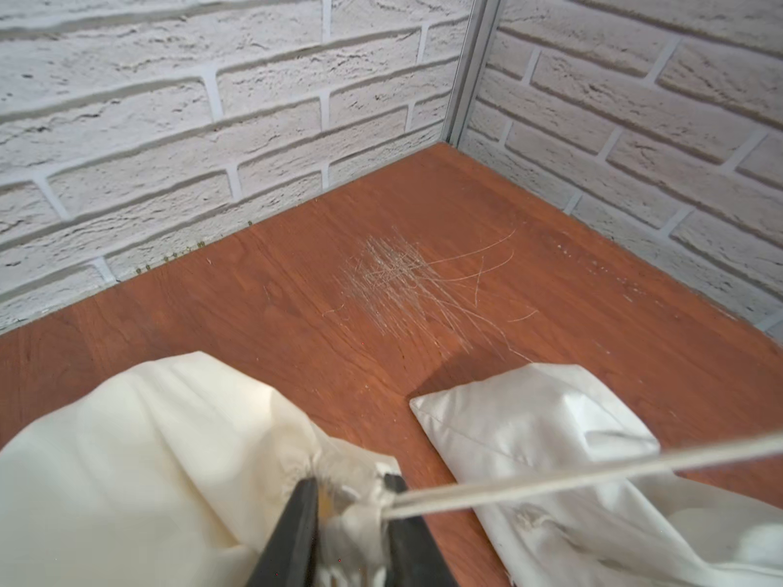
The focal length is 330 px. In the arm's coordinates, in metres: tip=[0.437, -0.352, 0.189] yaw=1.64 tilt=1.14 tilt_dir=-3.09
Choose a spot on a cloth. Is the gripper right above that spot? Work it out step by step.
Cloth: pixel (650, 530)
Spot straight below the gripper: (351, 489)
Error right in the picture ≈ 0.150 m
Error up in the picture ≈ -0.002 m
Picture right, in the arm's axes = (cos(yaw), sin(yaw)) = (cos(1.64), sin(1.64)) = (-0.069, 0.998)
Picture up, in the arm's axes = (-sin(yaw), cos(yaw)) = (-0.998, -0.069)
Move = error right × picture right + error up × picture up = 0.150 × (-0.069, 0.998) + (-0.002) × (-0.998, -0.069) = (-0.008, 0.150) m
Target = tip + move = (0.437, -0.352) + (-0.008, 0.150) = (0.429, -0.202) m
Distance to move = √((-0.008)² + 0.150²) = 0.150 m
Lined up (within 0.02 m)? 0.150 ≥ 0.02, so no
